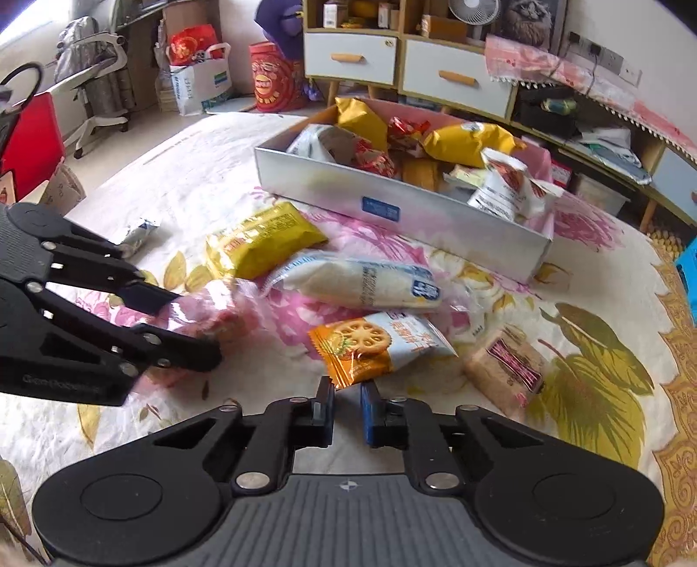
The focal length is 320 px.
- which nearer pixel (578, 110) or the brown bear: Brown bear not visible
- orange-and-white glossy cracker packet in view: Y
